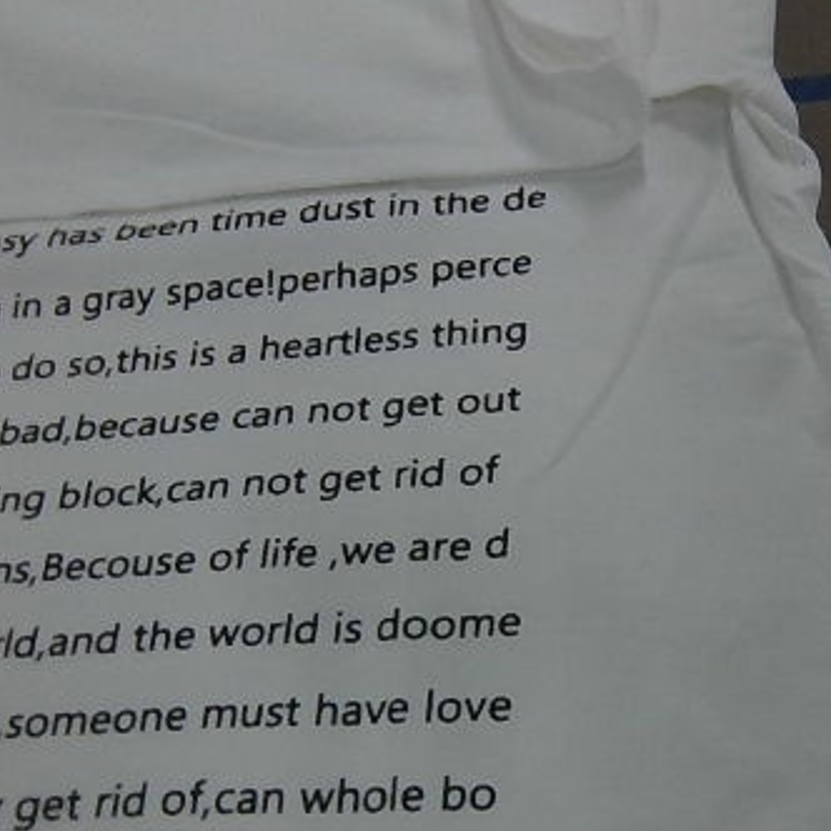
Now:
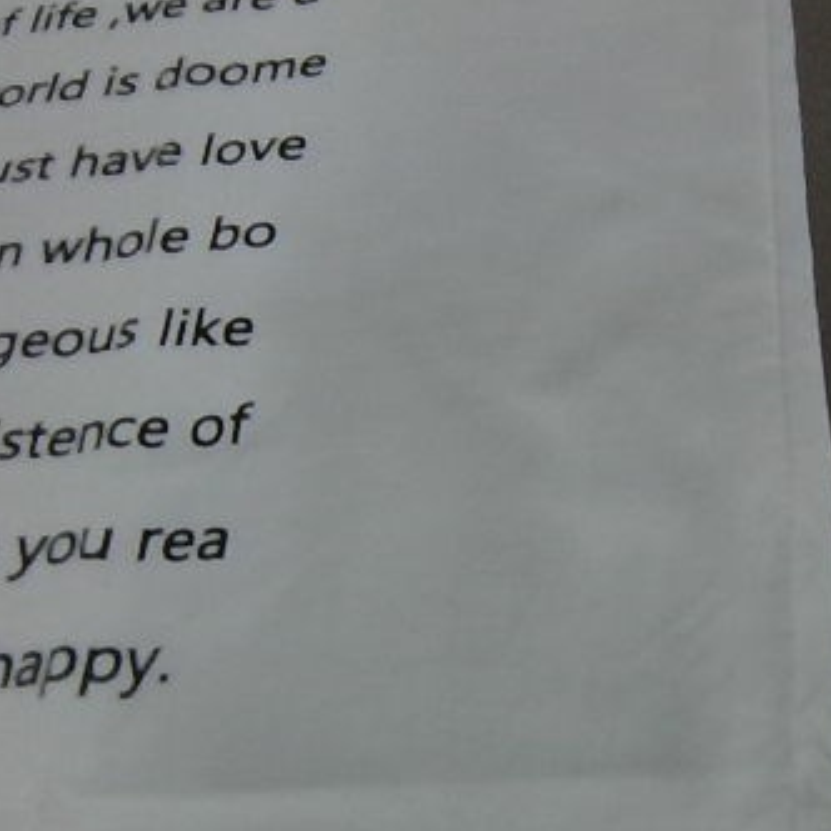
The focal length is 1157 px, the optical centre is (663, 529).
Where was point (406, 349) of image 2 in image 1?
out of view
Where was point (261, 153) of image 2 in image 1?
[475, 713]
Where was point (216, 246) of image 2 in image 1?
[447, 805]
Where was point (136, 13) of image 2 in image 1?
[351, 554]
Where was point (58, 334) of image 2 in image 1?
out of view
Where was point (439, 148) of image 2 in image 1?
[623, 719]
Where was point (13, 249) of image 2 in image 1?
[276, 795]
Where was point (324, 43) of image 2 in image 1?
[517, 601]
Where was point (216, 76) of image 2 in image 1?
[429, 628]
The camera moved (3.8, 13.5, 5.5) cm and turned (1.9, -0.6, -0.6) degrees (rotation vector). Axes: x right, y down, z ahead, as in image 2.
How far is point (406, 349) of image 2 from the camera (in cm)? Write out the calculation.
In image 1: out of view, so can't triangulate
Estimated depth ≈ 21.5 cm
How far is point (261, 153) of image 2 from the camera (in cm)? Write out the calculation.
In image 1: (475, 713)
Lens distortion: small
With the camera's turn undone = (475, 713) rotated by (-1.9, 0.6, 0.6) degrees = (484, 750)
Disparity in y = 750 - 153 = 597 px
Pixels from centre = 750 - 529 = 221 px
Depth = (focal length · move down - pixels from centre · move ahead) / disparity = (1157 · 13.5 - 221 · 5.5) / 597 = (15619.5 - 1215.5) / 597 = 14404 / 597 = 24.1 cm
